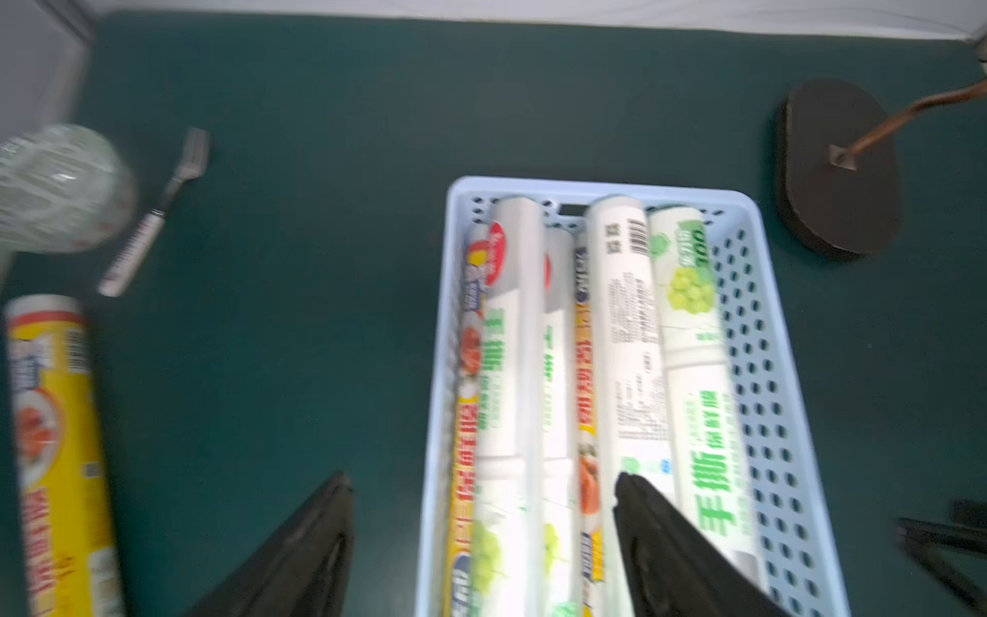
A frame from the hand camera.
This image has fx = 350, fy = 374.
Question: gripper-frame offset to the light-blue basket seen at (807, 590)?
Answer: right: 204 mm, down: 166 mm, forward: 57 mm

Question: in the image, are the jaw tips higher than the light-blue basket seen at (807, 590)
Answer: yes

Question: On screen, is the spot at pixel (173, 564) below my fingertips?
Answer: yes

